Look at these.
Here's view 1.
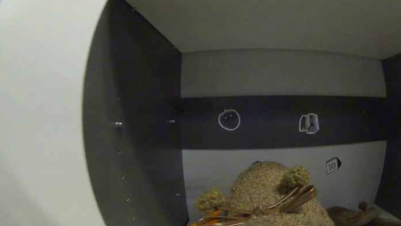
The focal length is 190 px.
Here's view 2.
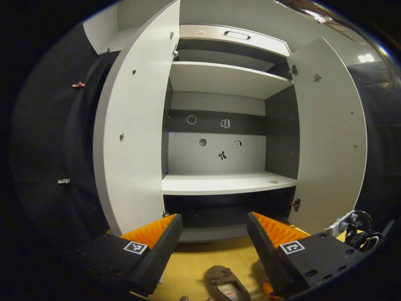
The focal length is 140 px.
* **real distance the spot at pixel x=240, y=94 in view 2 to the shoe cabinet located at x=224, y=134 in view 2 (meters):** 0.260
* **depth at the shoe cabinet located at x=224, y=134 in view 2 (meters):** 0.657
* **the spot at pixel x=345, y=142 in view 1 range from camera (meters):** 0.303
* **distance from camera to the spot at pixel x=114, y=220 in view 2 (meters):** 0.114
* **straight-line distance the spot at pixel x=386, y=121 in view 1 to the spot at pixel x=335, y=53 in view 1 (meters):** 0.225
